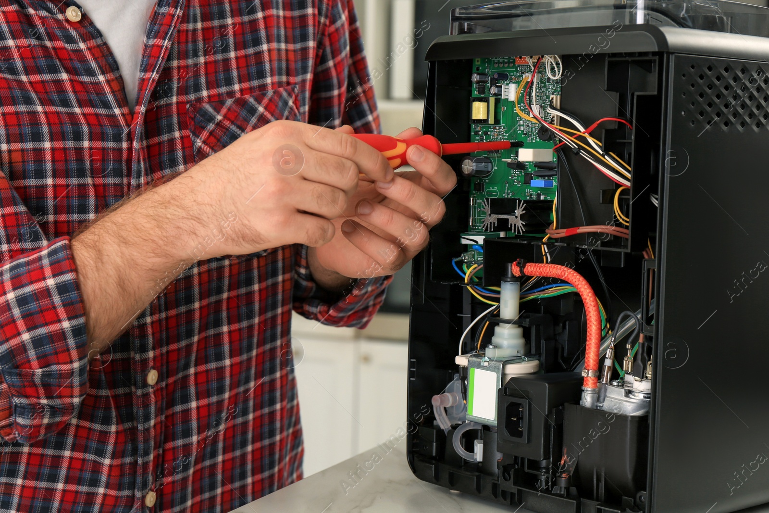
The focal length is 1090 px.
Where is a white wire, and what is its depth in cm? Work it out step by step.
Pixel: (590, 140)
Endpoints: (548, 105), (630, 177)
Apparent size = √((630 − 548)² + (177 − 105)²) = 109 px
Real size ≈ 8.9 cm
Depth = focal length × real size ÷ apparent size = 1090 × 8.9 ÷ 109 = 89.0 cm
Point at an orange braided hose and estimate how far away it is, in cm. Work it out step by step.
Pixel: (588, 307)
Endpoints: (551, 264), (597, 387)
Apparent size = √((597 − 551)² + (387 − 264)²) = 131 px
Real size ≈ 10.7 cm
Depth = focal length × real size ÷ apparent size = 1090 × 10.7 ÷ 131 = 89.0 cm
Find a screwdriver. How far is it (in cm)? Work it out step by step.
Pixel: (427, 143)
Endpoints: (352, 135), (521, 144)
Apparent size = √((521 − 352)² + (144 − 135)²) = 169 px
Real size ≈ 14.3 cm
Depth = focal length × real size ÷ apparent size = 1090 × 14.3 ÷ 169 = 92.2 cm
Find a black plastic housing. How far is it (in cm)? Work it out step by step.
Pixel: (533, 412)
Endpoints: (507, 453), (559, 372)
Apparent size = √((559 − 507)² + (453 − 372)²) = 96 px
Real size ≈ 7.9 cm
Depth = focal length × real size ÷ apparent size = 1090 × 7.9 ÷ 96 = 89.7 cm
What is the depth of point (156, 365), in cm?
100.9
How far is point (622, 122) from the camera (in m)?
0.866
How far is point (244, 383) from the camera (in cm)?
110.6
